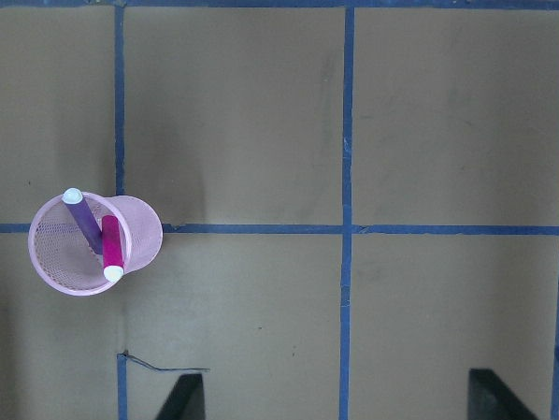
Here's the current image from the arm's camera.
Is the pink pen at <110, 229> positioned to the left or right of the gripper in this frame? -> left
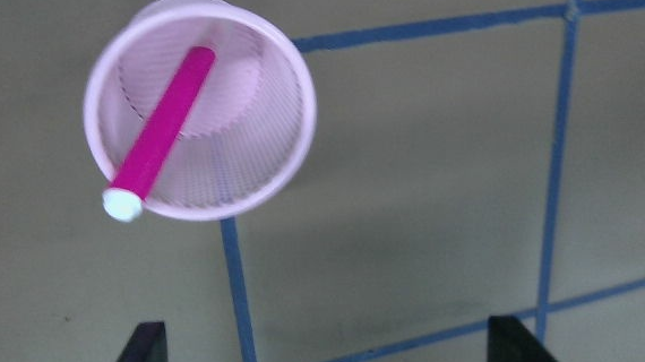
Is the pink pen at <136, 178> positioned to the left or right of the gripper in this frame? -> left
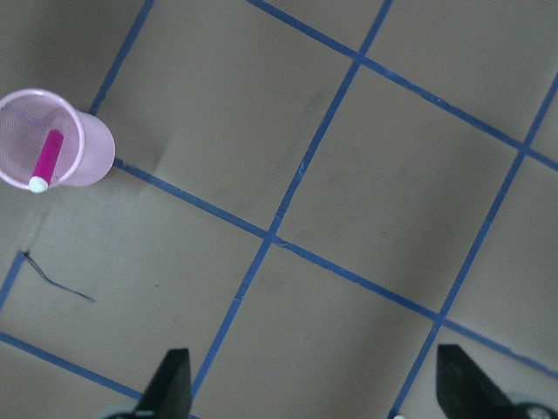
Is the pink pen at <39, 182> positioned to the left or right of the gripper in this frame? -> left
